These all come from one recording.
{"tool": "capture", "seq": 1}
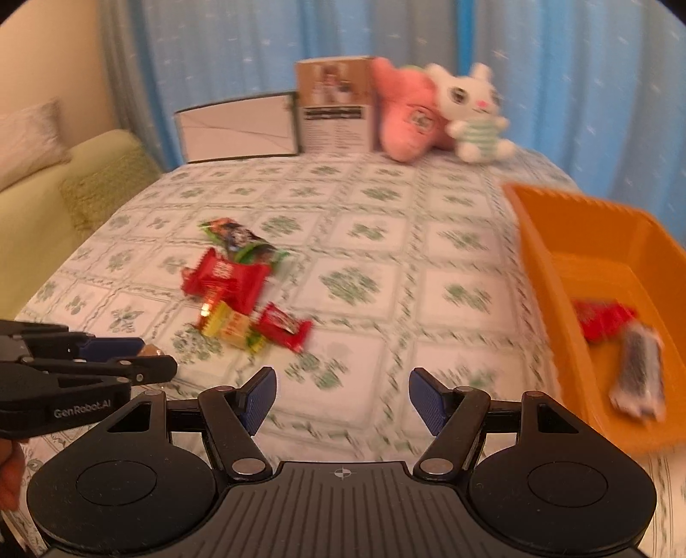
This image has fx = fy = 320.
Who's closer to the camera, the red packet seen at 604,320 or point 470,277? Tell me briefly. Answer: The red packet seen at 604,320 is nearer.
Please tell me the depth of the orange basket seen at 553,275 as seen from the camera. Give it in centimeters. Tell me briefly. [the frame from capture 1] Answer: Roughly 16.7 centimeters from the viewpoint.
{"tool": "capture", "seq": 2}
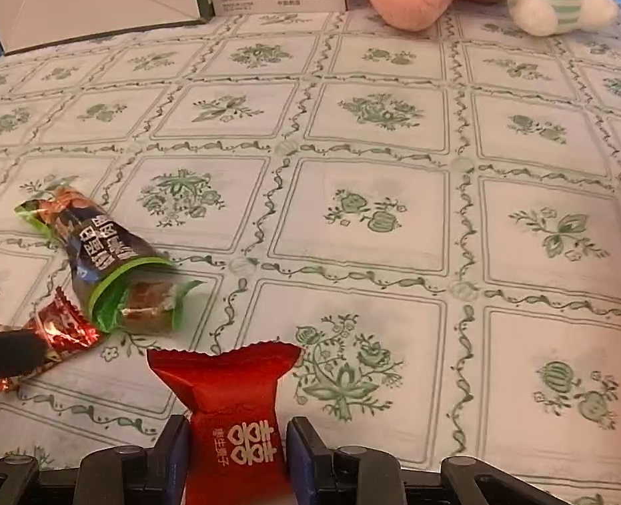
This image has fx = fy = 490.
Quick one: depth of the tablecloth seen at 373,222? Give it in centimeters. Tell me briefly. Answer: Estimated at 24.2 centimeters.
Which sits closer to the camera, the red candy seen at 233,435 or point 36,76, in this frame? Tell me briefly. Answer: The red candy seen at 233,435 is the nearer one.
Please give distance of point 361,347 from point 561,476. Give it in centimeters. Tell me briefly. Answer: Looks like 9.4 centimeters.
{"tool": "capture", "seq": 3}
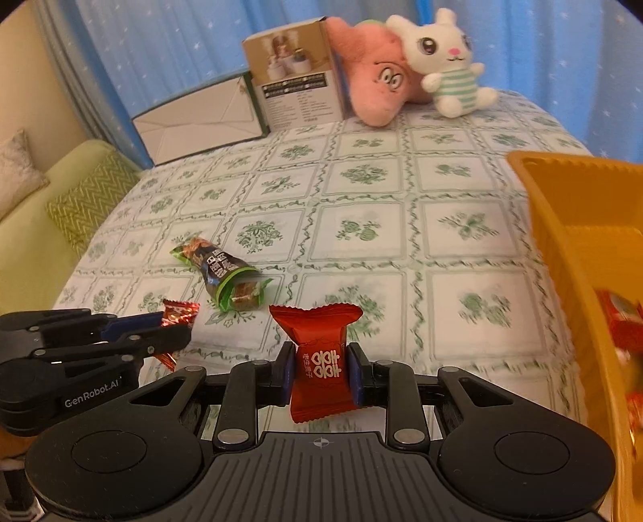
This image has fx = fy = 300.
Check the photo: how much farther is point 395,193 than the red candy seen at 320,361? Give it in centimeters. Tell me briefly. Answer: Roughly 16.3 centimeters.
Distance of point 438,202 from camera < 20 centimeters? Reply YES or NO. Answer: NO.
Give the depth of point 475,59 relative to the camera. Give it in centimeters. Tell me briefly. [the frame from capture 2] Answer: Estimated at 35.2 centimeters.
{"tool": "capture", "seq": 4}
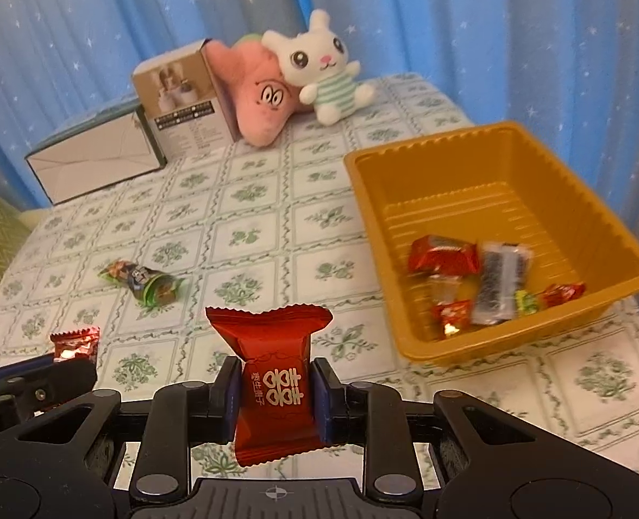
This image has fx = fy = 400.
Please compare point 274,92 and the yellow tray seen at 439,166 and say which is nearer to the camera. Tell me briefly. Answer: The yellow tray seen at 439,166 sits closer.
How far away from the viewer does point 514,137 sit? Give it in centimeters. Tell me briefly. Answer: Estimated at 41.0 centimeters.
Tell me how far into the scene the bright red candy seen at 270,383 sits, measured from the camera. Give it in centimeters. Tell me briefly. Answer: It's roughly 12.3 centimeters from the lens.
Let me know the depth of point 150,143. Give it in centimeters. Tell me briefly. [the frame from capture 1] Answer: That's 117.2 centimeters.
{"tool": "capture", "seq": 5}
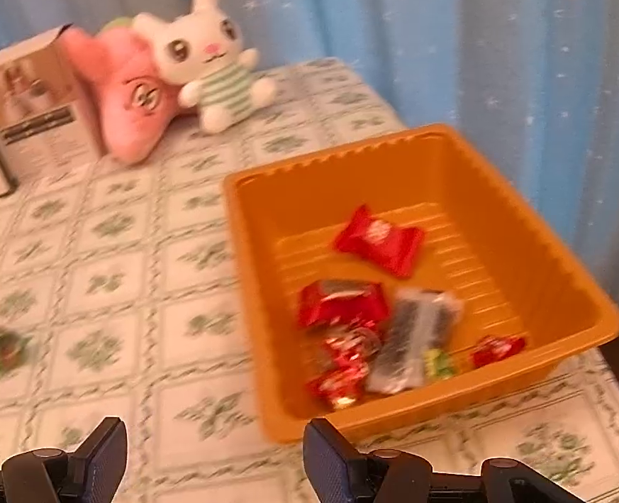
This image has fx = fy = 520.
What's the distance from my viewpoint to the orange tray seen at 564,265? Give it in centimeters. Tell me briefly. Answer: About 31.1 centimeters from the camera.
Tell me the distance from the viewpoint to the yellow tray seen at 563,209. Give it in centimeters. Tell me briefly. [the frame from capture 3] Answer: Approximately 20.0 centimeters.
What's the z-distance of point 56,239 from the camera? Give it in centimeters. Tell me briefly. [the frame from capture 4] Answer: Maybe 58.7 centimeters.
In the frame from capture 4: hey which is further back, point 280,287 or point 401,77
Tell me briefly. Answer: Probably point 401,77.
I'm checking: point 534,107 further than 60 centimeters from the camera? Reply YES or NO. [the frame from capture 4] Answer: YES.
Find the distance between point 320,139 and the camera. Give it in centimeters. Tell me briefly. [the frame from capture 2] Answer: 28.8 centimeters.
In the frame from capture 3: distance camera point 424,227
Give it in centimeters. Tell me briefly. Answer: It's 25.1 centimeters away.
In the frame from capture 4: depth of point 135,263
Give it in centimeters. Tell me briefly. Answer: 44.6 centimeters.
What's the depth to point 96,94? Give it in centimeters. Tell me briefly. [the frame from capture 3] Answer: The camera is 86.6 centimeters from point 96,94.
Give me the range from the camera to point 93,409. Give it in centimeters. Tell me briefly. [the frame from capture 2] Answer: Maybe 18.3 centimeters.
